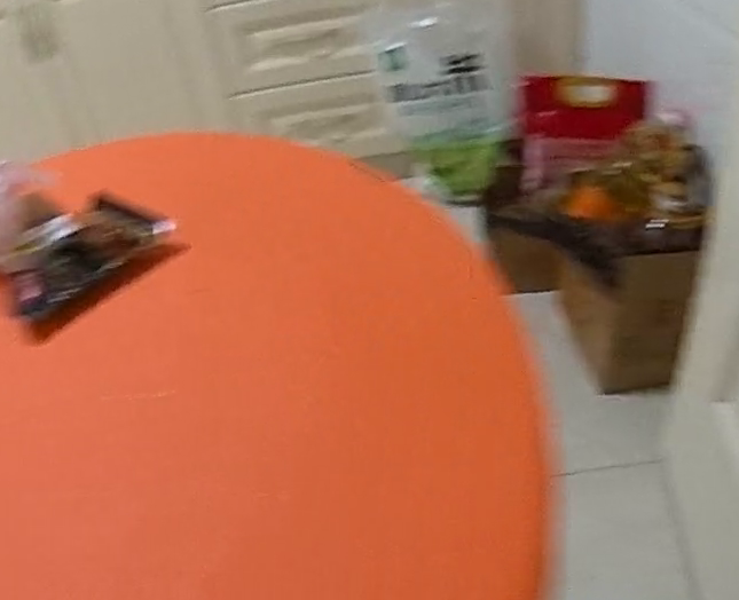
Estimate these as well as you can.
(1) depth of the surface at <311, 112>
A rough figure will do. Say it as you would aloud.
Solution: One hundred sixty-two centimetres
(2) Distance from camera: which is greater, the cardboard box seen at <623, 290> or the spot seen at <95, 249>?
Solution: The cardboard box
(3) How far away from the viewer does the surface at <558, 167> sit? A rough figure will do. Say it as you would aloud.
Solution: One hundred twenty-five centimetres
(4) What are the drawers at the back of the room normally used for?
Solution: They are used for storing household items.
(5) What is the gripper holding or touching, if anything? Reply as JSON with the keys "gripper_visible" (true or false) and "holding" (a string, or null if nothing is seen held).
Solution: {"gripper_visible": false, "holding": null}
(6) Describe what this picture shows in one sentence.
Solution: A blurry indoor view shows a rounded orange tabletop with some dark packaged items on its left side, and behind it pale cabinets, bags and a filled cardboard box on a light tiled floor.
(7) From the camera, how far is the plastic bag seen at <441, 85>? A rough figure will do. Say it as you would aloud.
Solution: One hundred forty-nine centimetres
